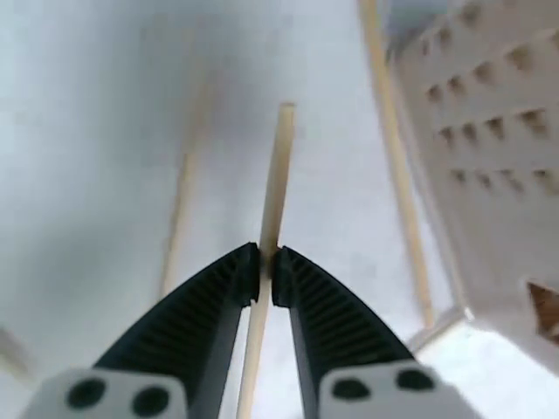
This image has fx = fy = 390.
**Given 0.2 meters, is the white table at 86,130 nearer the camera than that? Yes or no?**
yes

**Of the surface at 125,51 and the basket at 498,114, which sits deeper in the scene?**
the surface at 125,51

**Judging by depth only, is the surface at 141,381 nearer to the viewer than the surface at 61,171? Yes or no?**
yes

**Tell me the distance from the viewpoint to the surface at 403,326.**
about 0.190 meters

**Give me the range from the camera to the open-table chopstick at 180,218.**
about 0.178 meters

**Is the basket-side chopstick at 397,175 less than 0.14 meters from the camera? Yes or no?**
no

